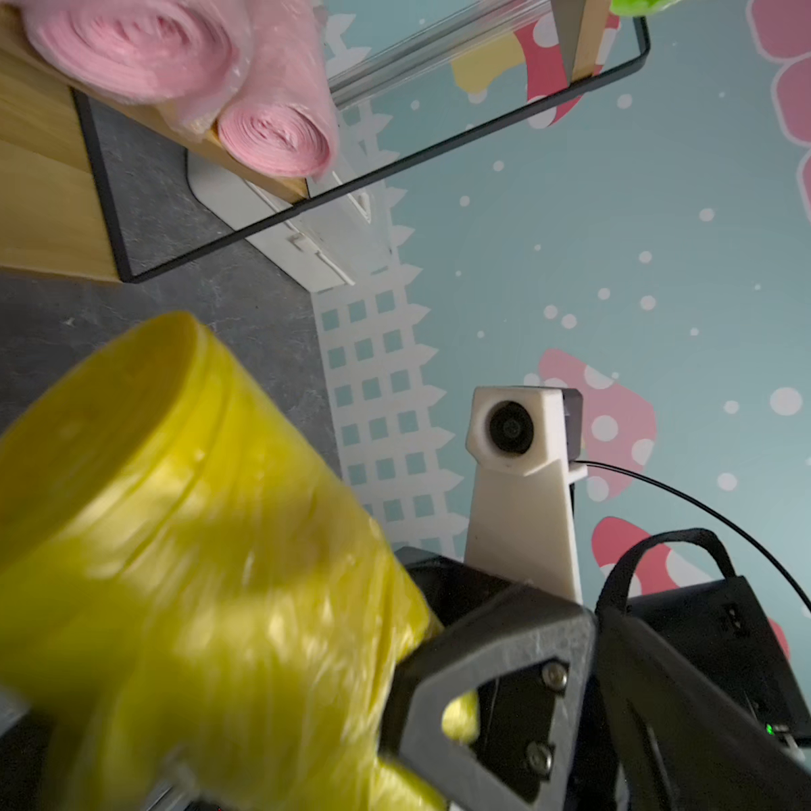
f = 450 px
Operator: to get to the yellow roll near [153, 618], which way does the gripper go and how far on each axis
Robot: Travel 33 mm left, 31 mm up and 18 mm back.
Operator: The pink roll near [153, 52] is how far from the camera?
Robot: The depth is 144 mm.
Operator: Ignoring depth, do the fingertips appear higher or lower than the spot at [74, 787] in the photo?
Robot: The fingertips are higher in the photo.
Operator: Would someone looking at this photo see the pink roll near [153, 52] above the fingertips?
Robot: Yes.
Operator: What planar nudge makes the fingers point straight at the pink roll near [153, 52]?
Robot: Go 71 mm left and 114 mm up.
